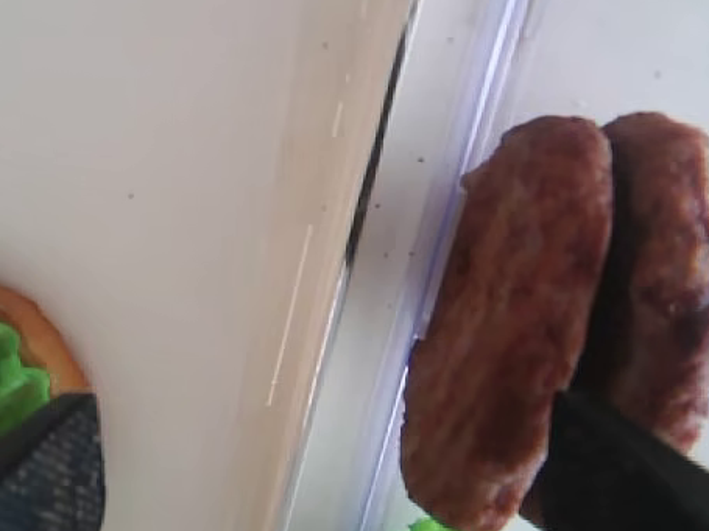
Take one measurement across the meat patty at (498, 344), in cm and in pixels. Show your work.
Physical span ≈ 8.0 cm
Edge pixels: (445, 524), (567, 118)
Apparent span = √((567 − 445)² + (524 − 118)²) = 424 px
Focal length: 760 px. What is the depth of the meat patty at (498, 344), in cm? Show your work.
Depth = focal length × physical span ÷ apparent span = 760 × 8.0 ÷ 424 = 14.3 cm
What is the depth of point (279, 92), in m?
0.203
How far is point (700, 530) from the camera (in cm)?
7.9
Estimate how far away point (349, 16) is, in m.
0.196
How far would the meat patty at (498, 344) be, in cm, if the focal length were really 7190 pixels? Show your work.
Depth = focal length × physical span ÷ apparent span = 7190 × 8.0 ÷ 424 = 135.7 cm
